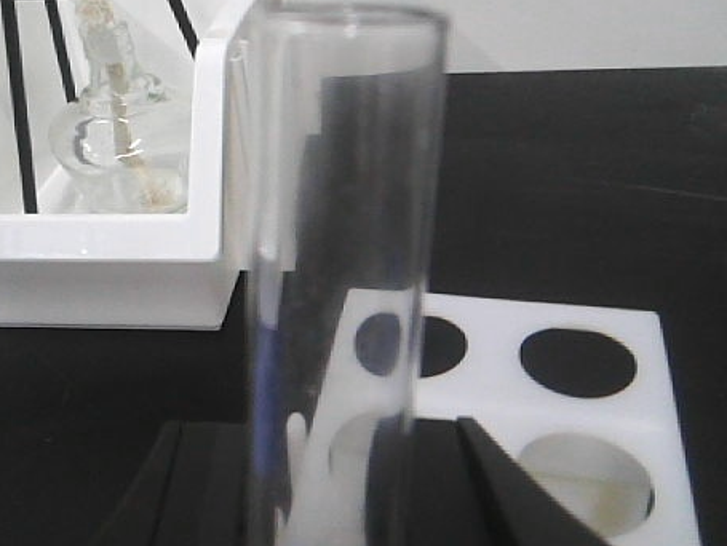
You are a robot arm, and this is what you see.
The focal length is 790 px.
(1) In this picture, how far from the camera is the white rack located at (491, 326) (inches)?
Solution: 12.8 inches
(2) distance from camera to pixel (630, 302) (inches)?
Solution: 13.3 inches
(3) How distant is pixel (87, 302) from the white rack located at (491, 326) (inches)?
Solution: 6.5 inches
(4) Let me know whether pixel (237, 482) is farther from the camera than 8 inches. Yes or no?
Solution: no
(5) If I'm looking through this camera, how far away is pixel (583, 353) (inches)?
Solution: 12.3 inches
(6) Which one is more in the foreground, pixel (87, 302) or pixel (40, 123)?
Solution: pixel (87, 302)
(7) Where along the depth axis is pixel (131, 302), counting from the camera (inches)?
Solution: 12.5 inches
